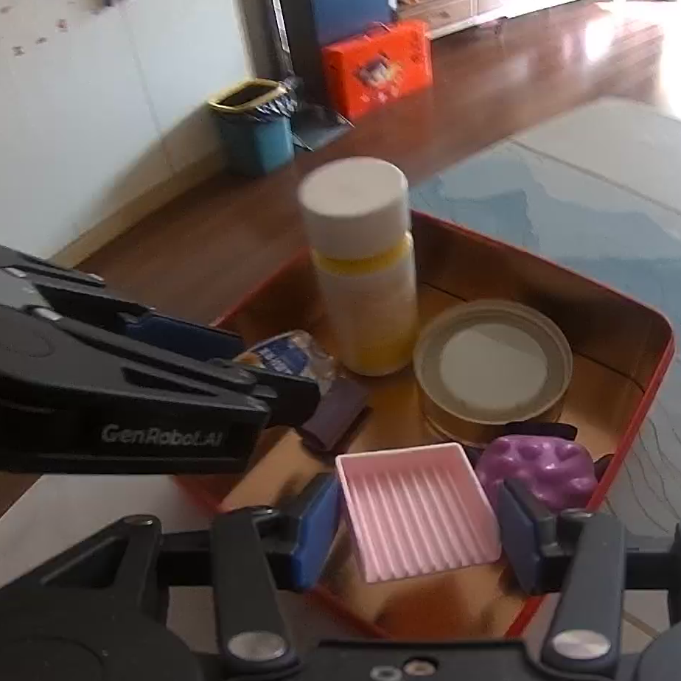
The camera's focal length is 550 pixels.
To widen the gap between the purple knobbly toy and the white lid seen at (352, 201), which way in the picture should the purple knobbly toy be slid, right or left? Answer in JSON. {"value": "right"}
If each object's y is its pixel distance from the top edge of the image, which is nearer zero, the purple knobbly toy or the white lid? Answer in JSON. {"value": "the white lid"}
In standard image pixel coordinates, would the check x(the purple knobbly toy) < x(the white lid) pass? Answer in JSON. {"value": "no"}
